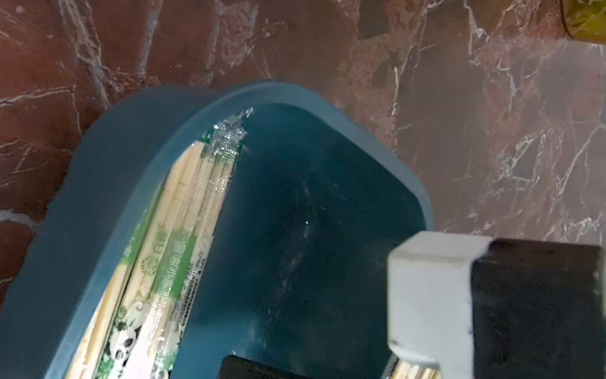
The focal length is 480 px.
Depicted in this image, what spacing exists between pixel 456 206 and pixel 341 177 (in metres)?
0.191

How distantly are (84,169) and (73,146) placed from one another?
18 millimetres

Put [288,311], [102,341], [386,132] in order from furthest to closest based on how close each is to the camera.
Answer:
[386,132], [288,311], [102,341]

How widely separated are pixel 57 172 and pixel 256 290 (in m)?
0.127

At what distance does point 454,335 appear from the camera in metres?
0.138

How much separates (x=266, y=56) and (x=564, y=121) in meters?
0.375

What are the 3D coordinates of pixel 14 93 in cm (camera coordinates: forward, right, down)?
(13.8, -9.2, -2.9)

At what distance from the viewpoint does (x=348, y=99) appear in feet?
0.872

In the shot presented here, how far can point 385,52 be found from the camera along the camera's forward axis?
275 mm

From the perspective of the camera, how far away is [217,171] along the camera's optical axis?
19.6 cm

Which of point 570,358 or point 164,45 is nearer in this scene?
point 570,358

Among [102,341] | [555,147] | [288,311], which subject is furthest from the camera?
[555,147]

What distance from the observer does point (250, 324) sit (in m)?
0.261

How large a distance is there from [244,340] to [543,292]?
16.5 centimetres

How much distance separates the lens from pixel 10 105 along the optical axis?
5.42 inches

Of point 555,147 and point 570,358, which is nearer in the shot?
point 570,358

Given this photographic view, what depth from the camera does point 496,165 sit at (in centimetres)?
42.3

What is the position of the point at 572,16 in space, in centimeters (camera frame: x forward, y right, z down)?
(42.1, 19.7, -12.6)

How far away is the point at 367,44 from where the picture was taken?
263 mm

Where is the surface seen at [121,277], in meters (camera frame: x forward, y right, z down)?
(0.176, -0.069, 0.032)

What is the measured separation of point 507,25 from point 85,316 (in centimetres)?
33.9

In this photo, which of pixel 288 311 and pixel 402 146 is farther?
pixel 402 146

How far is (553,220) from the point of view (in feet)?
1.851
